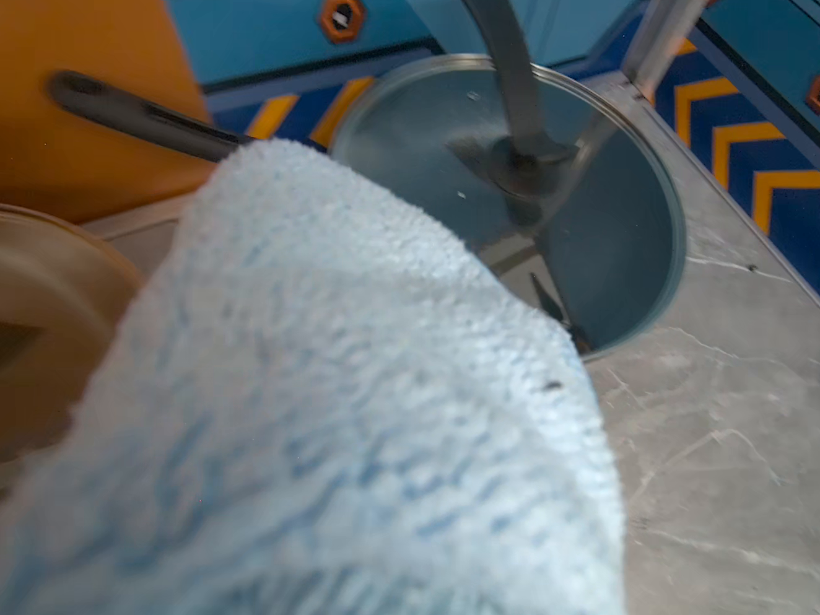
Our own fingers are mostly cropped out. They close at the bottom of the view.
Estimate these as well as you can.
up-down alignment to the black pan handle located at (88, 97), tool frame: up: 0.108 meters
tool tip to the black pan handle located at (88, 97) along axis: 0.263 meters
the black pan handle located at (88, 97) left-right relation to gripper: left
